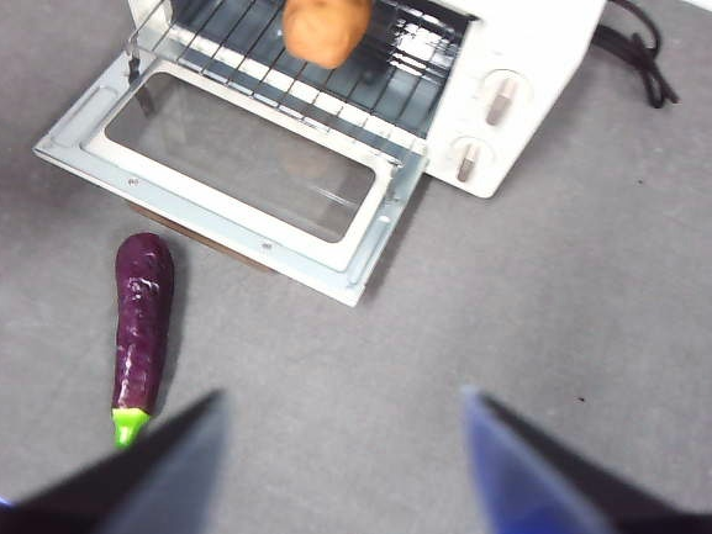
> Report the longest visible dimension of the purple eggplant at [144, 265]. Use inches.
roughly 6.0 inches
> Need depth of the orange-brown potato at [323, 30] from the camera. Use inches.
roughly 16.6 inches
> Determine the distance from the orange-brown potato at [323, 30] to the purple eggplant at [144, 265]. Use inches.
roughly 9.0 inches
